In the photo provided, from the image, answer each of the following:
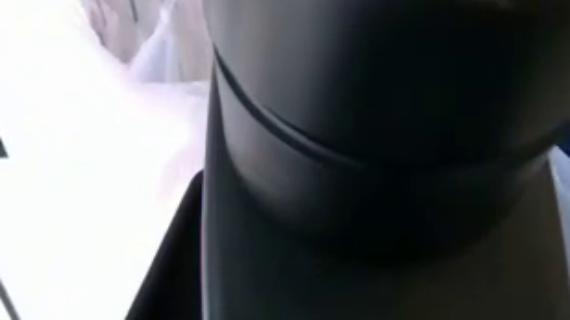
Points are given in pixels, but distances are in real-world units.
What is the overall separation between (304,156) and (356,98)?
1.1 cm

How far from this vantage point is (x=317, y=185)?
0.197 feet

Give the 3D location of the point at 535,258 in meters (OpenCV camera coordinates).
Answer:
(0.030, 0.012, 0.072)

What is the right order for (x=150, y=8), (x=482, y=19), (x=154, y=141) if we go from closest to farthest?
(x=482, y=19) → (x=154, y=141) → (x=150, y=8)

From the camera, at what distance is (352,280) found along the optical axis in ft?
0.229

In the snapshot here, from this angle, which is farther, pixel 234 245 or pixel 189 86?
pixel 189 86

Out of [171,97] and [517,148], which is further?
[171,97]

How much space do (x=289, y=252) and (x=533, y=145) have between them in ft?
0.097

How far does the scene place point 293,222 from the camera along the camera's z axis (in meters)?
0.069

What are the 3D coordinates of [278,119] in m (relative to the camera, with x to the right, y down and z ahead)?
(-0.001, -0.004, 0.056)

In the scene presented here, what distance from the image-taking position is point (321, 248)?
7.0cm

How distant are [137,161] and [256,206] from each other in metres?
0.193

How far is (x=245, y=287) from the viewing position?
0.227ft

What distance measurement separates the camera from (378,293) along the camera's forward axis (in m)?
0.069

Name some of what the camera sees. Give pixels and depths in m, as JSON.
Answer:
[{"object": "bottle", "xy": [389, 158], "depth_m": 0.054}]

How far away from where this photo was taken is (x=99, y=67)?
0.927ft

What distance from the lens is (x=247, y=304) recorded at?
68 millimetres
